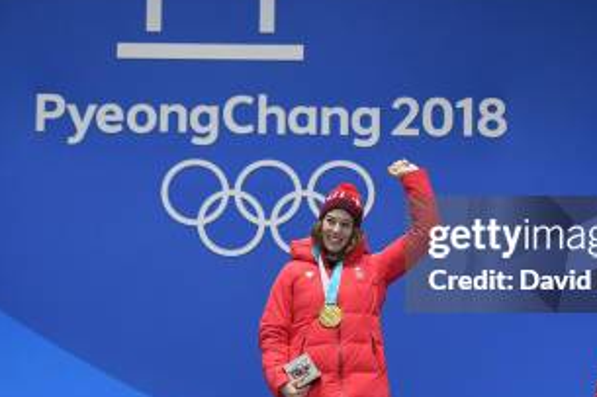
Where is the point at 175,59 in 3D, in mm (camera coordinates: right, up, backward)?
(-542, 611, -17335)

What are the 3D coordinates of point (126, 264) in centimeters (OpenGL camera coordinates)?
(-75, -29, -1727)

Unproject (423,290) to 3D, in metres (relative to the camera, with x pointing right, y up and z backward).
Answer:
(0.55, -0.40, -17.18)

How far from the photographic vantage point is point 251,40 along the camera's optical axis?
17.3 meters

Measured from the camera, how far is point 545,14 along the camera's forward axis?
17.3 meters

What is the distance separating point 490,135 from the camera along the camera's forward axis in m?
17.2

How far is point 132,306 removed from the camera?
17247 millimetres

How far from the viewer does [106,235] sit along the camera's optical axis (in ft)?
56.7

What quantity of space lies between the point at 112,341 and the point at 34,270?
18.2 inches

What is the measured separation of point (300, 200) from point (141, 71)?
2.96 ft

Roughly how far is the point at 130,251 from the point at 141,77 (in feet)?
2.52

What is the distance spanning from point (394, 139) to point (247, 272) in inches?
34.1

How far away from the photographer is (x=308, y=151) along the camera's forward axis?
56.6 feet

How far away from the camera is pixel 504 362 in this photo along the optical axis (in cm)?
1713

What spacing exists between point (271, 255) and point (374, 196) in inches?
20.5

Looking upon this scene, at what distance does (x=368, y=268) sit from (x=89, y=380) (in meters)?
2.60

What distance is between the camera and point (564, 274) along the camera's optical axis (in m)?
17.1

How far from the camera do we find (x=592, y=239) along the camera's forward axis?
17116mm
